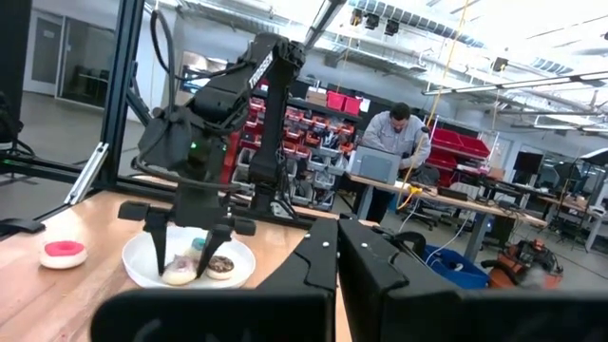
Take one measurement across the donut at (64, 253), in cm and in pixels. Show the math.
True size: about 3.9 cm
Edge pixels: (63, 240), (63, 268)
Apparent size = 268 - 240 = 28 px
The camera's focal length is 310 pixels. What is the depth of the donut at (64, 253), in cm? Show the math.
Depth = focal length * true size / apparent size = 310 * 3.9 / 28 = 43.2 cm
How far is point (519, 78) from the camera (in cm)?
433.3
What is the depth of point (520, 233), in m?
3.379
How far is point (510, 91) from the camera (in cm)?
452.2
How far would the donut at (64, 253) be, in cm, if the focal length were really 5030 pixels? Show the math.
Depth = focal length * true size / apparent size = 5030 * 3.9 / 28 = 700.6 cm
